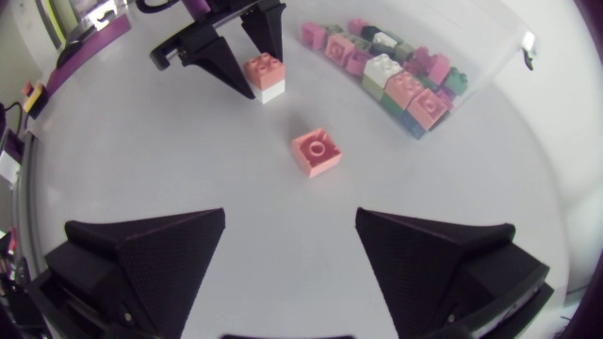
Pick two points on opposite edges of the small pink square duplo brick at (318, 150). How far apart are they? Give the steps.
Actual size ≈ 3.6 cm
Edges: (296, 161), (333, 143)
Size in the image = sqrt((333 - 296)^2 + (161 - 143)^2) = 41 px
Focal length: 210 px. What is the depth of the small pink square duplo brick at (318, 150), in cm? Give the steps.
Depth = focal length * actual size / size in the image = 210 * 3.6 / 41 = 18.4 cm
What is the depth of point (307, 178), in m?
0.190
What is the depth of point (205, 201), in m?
0.175
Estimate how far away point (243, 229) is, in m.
0.166
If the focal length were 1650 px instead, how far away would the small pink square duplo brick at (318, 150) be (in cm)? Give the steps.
Depth = focal length * actual size / size in the image = 1650 * 3.6 / 41 = 144.9 cm
